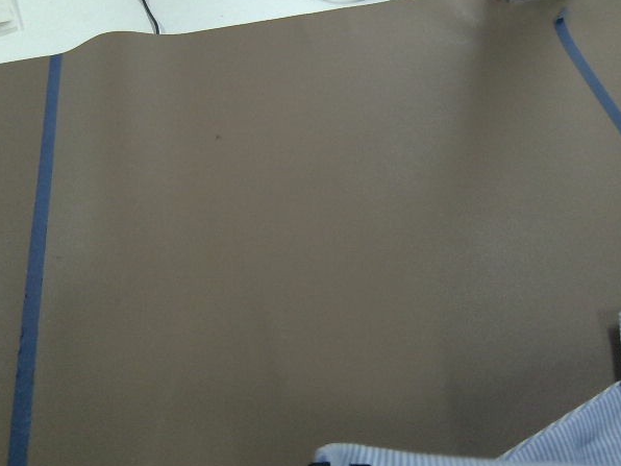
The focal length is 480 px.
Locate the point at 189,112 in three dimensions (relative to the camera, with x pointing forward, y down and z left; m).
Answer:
(0.352, -0.088, 0.088)

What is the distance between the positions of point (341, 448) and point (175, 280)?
0.144m

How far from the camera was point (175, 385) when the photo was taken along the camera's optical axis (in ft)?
0.840

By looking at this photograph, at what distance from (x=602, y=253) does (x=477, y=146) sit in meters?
0.102

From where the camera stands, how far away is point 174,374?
25.8 cm

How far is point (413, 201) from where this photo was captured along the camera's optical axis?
30.8 centimetres

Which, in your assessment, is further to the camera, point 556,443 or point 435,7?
point 435,7

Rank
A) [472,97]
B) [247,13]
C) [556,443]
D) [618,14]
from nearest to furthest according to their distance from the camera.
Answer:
[556,443]
[472,97]
[618,14]
[247,13]

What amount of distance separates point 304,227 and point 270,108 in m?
0.104

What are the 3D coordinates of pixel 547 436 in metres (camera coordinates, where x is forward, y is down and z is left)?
(0.237, 0.099, -0.115)

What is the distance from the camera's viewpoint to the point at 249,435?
0.797 ft

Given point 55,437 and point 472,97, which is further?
point 472,97

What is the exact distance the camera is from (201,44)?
0.388 m

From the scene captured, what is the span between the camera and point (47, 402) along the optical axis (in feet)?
0.831

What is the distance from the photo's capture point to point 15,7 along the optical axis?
1.924ft

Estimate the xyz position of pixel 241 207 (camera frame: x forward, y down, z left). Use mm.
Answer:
(310, -16, 44)

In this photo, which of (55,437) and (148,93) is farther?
(148,93)

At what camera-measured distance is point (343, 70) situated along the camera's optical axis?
1.210 ft

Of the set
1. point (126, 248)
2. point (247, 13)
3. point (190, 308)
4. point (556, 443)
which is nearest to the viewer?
point (556, 443)

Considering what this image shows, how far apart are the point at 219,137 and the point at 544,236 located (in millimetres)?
222

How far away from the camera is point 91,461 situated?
23.9cm

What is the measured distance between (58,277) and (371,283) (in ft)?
0.612

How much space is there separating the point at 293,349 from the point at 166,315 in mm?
75
